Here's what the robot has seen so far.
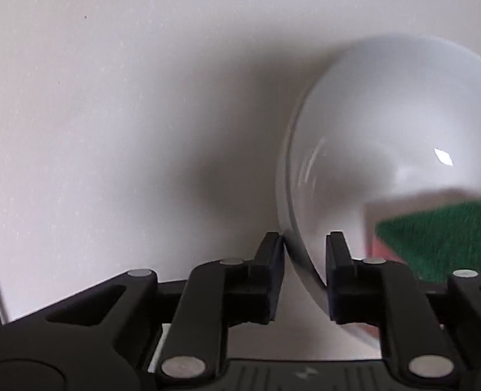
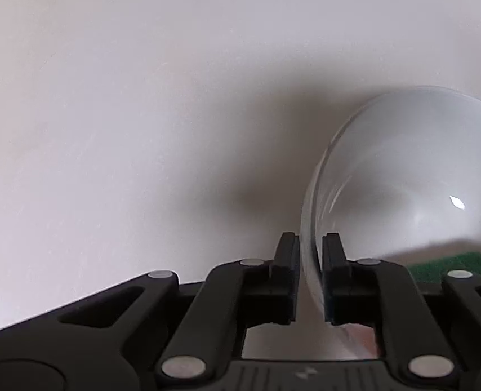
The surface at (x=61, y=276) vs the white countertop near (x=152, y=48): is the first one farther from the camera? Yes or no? No.
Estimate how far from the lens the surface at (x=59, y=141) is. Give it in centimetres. 23.0
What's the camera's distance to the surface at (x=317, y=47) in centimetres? 27.6
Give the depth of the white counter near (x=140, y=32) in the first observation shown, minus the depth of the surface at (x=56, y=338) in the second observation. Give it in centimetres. 16.1
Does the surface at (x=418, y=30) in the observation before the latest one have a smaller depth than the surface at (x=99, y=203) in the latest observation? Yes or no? No.
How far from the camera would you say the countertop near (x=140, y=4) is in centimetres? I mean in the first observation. 23.6
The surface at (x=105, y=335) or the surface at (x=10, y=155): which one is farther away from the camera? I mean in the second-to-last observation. surface at (x=10, y=155)
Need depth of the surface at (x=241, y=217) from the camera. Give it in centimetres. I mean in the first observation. 21.9
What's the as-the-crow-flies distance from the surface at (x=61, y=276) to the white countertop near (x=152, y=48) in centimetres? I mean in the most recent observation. 15.0
